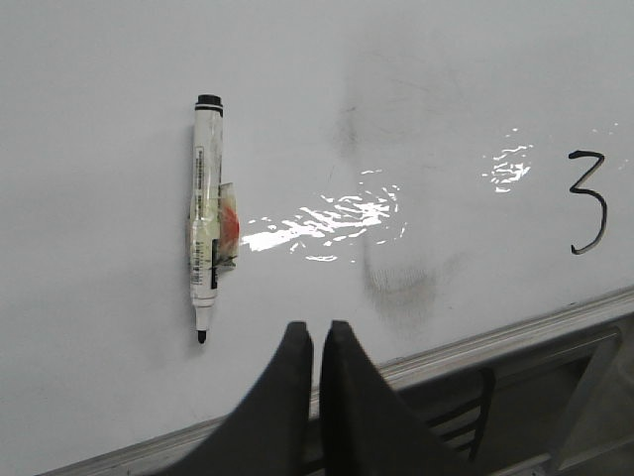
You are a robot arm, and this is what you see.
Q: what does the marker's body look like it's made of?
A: the marker's body looks like it's made of plastic.
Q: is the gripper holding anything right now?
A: no, nothing visible
Q: Depth of the black-tipped white marker at (206,228) from the viewer? Report lengths in centimeters.
A: It's about 27 cm away.
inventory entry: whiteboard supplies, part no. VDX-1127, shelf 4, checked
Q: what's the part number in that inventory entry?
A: VDX-1127
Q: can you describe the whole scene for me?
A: a shiny whiteboard-like surface fills most of the view, with a white and black marker on the left and a handwritten black 3 on the right. something small and reddish sits behind the marker, and there are bright reflections and grey smudges in the middle. dark gripper jaws poke in at the bottom, over the board's edge.
